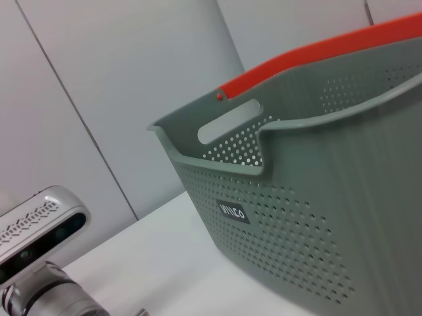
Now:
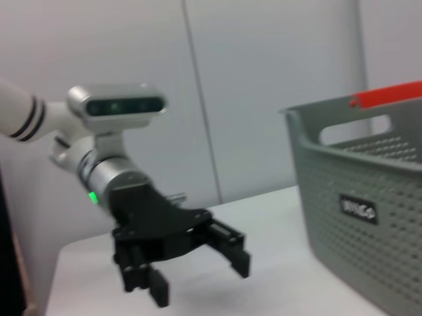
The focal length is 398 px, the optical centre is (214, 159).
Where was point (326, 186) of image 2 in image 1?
[205, 193]
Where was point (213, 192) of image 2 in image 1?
[127, 210]
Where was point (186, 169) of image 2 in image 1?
[89, 197]
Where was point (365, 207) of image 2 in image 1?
[235, 209]
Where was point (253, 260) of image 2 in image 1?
[168, 275]
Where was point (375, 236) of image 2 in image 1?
[252, 233]
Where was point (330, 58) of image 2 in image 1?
[199, 48]
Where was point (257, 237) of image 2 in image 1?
[171, 248]
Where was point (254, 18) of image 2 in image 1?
[111, 28]
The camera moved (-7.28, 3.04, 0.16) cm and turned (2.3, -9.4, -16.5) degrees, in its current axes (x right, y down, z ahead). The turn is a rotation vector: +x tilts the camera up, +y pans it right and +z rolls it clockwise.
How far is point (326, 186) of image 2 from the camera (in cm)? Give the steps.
Same point in image 1: (205, 193)
Lens distortion: small
Without the rotation = (205, 193) rotated by (-2.3, 9.4, 16.5) degrees = (258, 215)
Parallax in x = 258 − 326 = -68 px
Pixels from centre = 258 − 214 = 44 px
Depth = (focal length × move right − pixels from centre × move ahead) / parallax = (398 × (-7.28) − 44 × 0.16) / (-68) = (-2897.44 − 7.04) / (-68) = -2904.48 / (-68) = 42.7 cm
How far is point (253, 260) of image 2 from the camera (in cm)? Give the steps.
Same point in image 1: (168, 275)
Lens distortion: small
Without the rotation = (168, 275) rotated by (-2.3, 9.4, 16.5) degrees = (199, 282)
Parallax in x = 199 − 253 = -54 px
Pixels from centre = 199 − 214 = -15 px
Depth = (focal length × move right − pixels from centre × move ahead) / parallax = (398 × (-7.28) − (-15) × 0.16) / (-54) = (-2897.44 − (-2.4)) / (-54) = -2895.04 / (-54) = 53.6 cm
